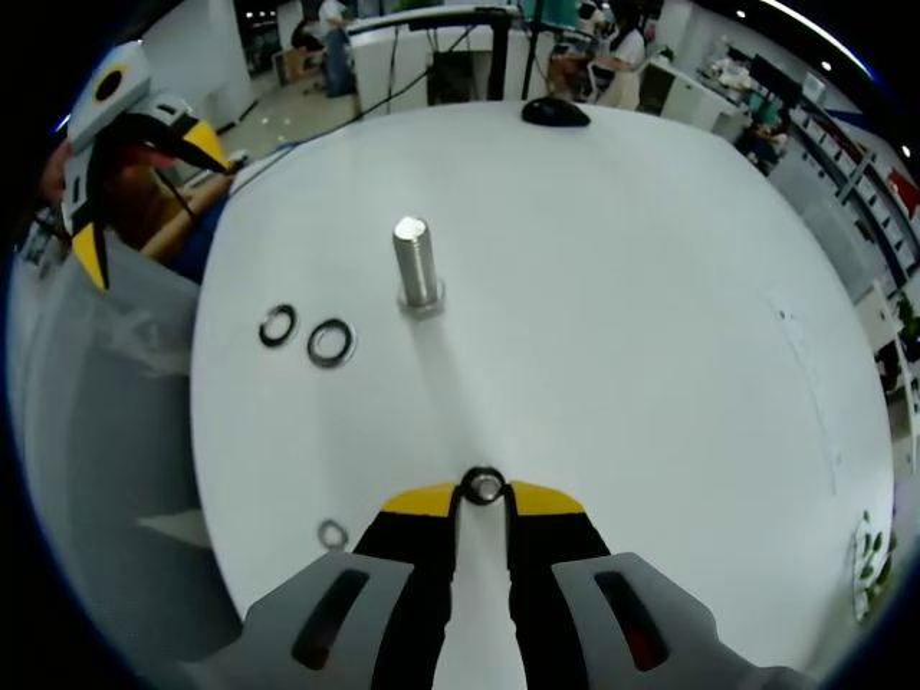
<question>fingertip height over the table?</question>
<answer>The drop is 3 centimetres.</answer>
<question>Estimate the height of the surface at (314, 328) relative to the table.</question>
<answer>It's 0 centimetres up.</answer>
